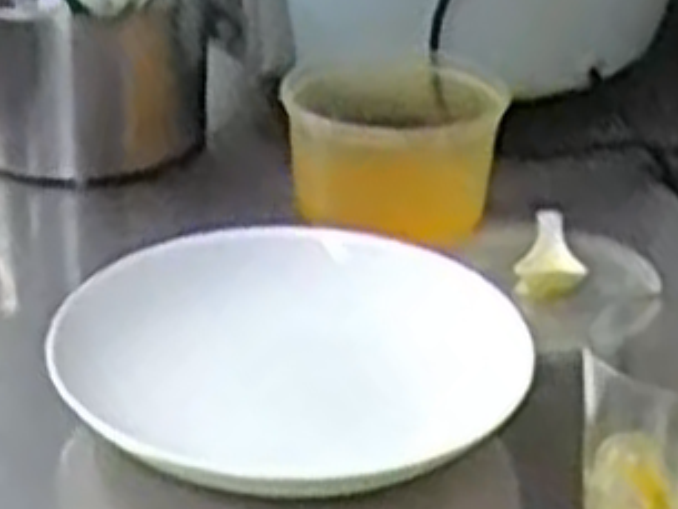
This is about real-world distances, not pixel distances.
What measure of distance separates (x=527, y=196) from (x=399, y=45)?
0.15m

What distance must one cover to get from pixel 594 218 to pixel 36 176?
39.6 centimetres

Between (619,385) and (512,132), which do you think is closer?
(619,385)

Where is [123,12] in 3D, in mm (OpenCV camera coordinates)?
(-145, -163, 1141)

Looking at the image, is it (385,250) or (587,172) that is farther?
(587,172)

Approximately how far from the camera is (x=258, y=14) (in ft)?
4.23

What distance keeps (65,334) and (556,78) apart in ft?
1.67

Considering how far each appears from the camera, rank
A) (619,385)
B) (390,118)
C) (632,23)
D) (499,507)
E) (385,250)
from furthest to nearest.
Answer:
(632,23), (390,118), (385,250), (499,507), (619,385)

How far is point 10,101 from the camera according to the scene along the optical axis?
121.0cm

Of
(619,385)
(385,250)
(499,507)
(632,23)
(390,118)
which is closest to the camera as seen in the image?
(619,385)

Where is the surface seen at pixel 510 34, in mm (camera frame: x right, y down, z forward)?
(120, -156, 1232)

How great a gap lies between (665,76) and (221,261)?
1.857 feet

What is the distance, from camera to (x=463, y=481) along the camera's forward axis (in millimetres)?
880

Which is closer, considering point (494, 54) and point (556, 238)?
point (556, 238)

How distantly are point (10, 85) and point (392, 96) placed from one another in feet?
0.90

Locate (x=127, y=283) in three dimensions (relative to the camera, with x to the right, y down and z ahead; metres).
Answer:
(-0.121, 0.016, 0.969)

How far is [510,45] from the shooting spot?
48.82 inches

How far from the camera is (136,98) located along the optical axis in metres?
1.20

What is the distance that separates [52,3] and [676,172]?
1.463ft

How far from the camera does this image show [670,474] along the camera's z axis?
0.77 m

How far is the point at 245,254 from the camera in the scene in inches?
39.05

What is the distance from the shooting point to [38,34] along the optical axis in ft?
3.88

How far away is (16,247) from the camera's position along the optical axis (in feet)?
4.03
